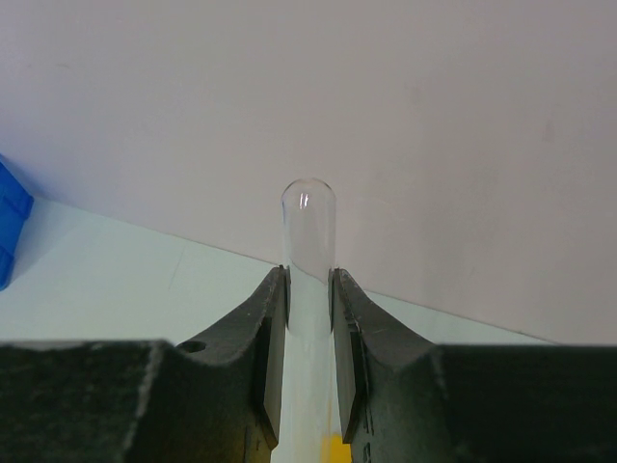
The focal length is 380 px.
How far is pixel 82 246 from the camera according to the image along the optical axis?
500 millimetres

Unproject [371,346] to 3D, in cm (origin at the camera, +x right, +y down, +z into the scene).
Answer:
(1.2, 2.2, 7.4)

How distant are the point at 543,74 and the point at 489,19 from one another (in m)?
0.040

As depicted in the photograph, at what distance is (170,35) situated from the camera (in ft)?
0.859

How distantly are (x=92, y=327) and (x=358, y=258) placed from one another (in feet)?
0.984

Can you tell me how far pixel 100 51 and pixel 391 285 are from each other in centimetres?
32.8

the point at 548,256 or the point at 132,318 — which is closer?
the point at 548,256

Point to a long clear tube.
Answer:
(308, 253)

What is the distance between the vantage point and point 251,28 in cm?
23.5

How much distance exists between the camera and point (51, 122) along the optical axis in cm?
40.7

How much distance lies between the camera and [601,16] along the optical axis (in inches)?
6.52

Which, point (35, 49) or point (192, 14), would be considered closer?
point (192, 14)

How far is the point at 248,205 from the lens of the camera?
14.83 inches

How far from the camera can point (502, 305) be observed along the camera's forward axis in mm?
333

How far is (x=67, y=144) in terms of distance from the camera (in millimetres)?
426

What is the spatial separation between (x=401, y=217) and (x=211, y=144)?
175 millimetres

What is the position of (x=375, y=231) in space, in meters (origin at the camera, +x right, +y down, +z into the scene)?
(0.054, -0.003, 0.329)

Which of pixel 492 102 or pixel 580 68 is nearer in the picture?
pixel 580 68
